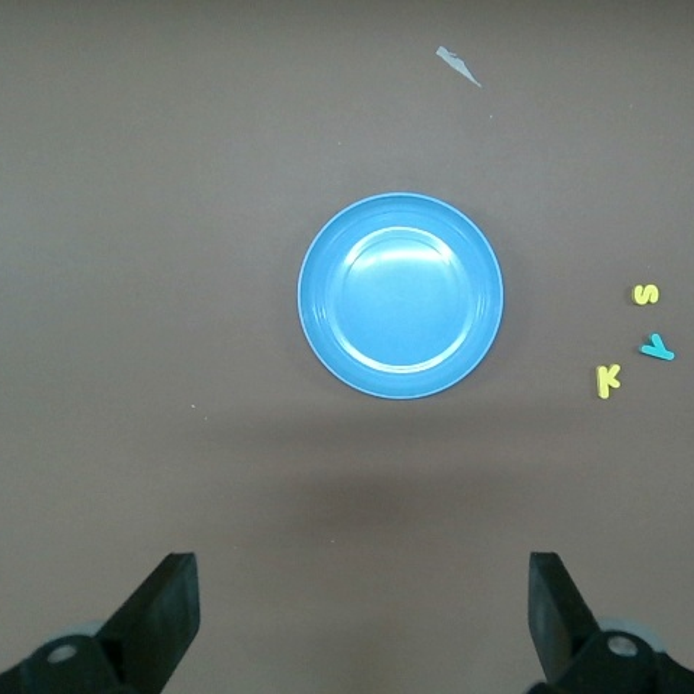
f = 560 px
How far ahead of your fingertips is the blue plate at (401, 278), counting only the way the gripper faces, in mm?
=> 401 mm
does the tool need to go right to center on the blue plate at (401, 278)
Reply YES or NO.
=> YES
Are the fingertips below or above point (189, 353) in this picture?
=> below
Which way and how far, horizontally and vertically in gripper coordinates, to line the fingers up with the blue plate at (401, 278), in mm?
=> right: 10 mm / up: 102 mm
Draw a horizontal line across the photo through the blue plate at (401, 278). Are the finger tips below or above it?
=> below
